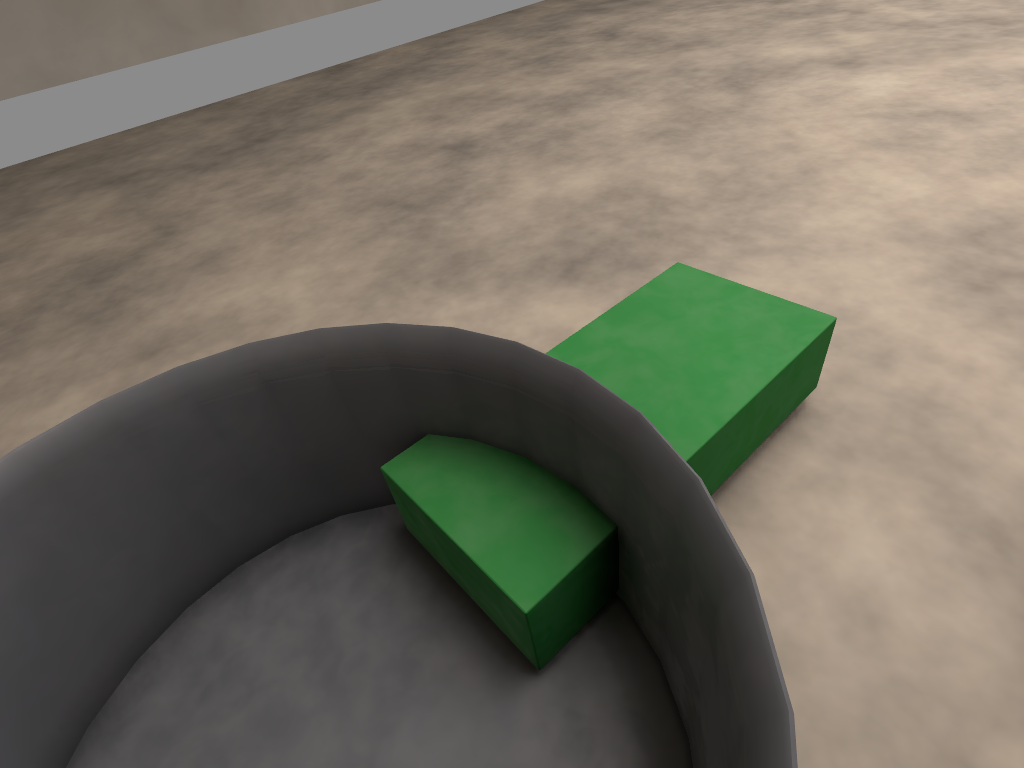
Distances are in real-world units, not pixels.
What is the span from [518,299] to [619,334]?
12.95 inches

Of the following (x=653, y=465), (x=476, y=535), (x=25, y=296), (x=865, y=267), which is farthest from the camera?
(x=25, y=296)

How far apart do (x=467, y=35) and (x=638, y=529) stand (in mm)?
2916

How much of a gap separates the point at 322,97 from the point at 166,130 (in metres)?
0.584

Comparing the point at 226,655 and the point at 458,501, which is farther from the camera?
the point at 226,655

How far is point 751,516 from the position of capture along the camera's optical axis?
1.853 feet

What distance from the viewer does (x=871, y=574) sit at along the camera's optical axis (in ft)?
1.657

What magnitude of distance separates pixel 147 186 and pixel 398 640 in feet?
5.476

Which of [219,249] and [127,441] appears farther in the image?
[219,249]

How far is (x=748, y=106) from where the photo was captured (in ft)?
4.746

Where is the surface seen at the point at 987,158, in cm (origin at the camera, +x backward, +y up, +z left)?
(-106.2, 42.5, -89.6)

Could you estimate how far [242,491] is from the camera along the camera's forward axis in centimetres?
55.1

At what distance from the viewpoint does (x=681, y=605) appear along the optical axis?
0.361m

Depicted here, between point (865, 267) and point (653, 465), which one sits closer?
point (653, 465)

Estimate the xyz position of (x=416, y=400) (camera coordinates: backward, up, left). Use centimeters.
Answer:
(-51.4, -1.5, 8.7)

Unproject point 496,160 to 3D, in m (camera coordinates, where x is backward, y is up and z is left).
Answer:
(-1.402, 0.556, 0.039)

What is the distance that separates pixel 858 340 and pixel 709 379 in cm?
32.6

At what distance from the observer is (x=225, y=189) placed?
151.5 centimetres

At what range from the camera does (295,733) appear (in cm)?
46.3

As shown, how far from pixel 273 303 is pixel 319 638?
2.212ft

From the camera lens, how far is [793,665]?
0.458 m

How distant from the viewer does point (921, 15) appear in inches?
73.66

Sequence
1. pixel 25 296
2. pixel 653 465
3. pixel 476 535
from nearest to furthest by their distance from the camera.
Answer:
pixel 653 465 → pixel 476 535 → pixel 25 296
